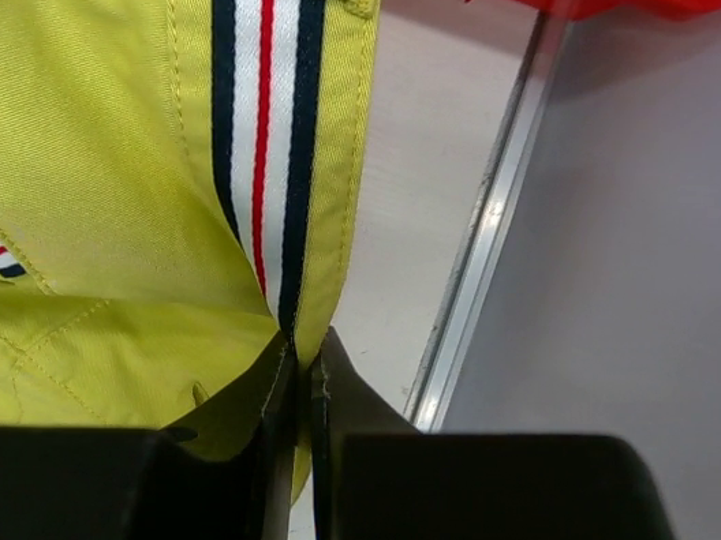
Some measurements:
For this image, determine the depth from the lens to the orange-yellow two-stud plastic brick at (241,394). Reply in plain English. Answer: I can't spot any orange-yellow two-stud plastic brick.
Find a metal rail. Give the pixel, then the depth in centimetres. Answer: (481,258), 28.3 cm
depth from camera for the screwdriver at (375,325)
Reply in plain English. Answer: I can't tell, because I don't see any screwdriver.
